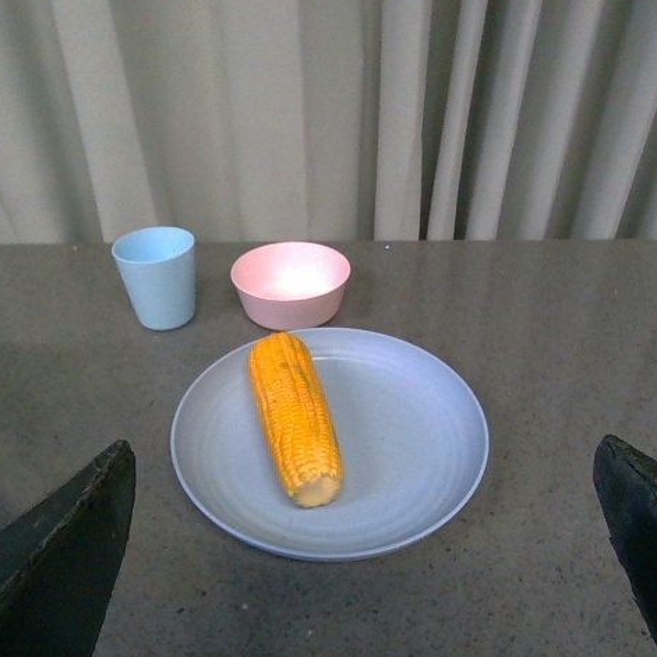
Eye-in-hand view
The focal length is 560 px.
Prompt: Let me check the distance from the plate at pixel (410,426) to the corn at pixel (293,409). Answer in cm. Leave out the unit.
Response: 10.0

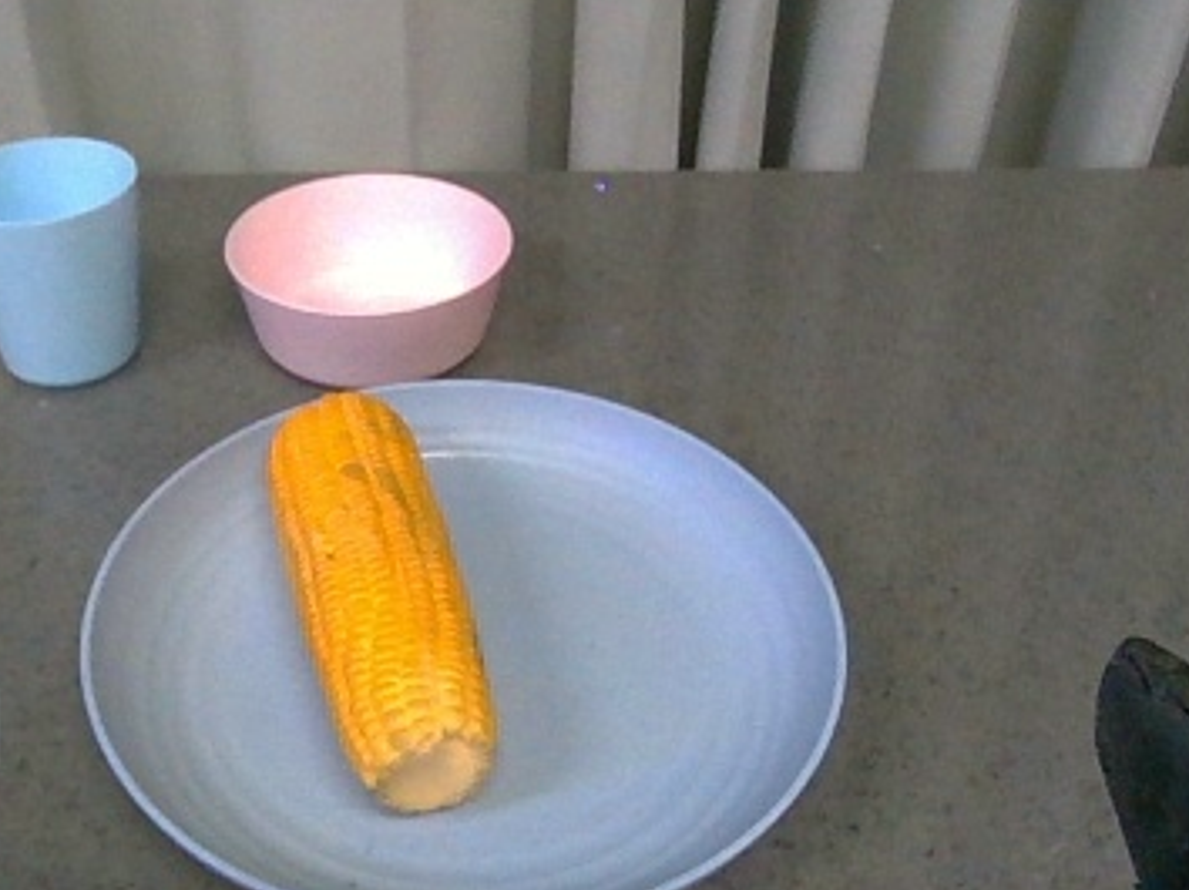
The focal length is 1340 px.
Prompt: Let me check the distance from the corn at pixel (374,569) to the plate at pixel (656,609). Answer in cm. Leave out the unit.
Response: 10.2

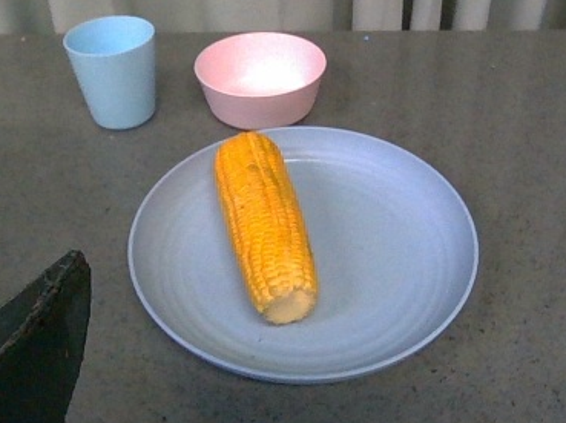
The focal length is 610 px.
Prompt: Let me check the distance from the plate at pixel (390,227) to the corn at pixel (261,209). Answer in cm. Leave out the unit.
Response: 10.1

